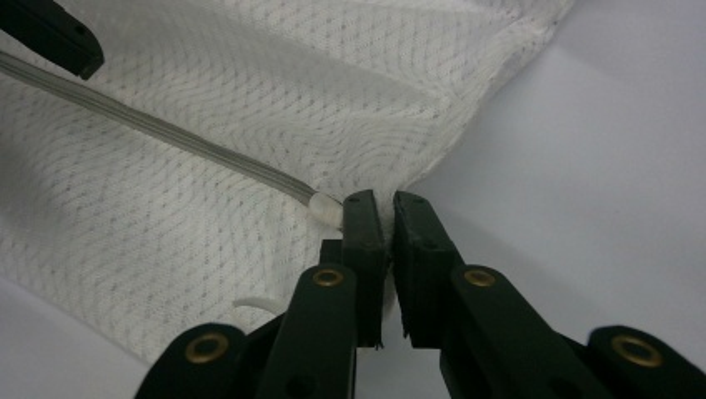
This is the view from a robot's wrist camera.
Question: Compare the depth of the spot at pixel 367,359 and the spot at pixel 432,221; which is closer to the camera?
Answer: The spot at pixel 432,221.

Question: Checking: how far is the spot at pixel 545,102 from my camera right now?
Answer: Around 170 mm.

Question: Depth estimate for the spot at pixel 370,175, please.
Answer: Around 127 mm.

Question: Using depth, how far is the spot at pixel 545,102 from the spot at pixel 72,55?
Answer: Around 196 mm.

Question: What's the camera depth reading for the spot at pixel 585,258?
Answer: Around 149 mm.

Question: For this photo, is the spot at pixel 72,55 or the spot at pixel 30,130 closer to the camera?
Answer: The spot at pixel 72,55.

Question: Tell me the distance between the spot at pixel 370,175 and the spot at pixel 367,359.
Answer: Around 73 mm.

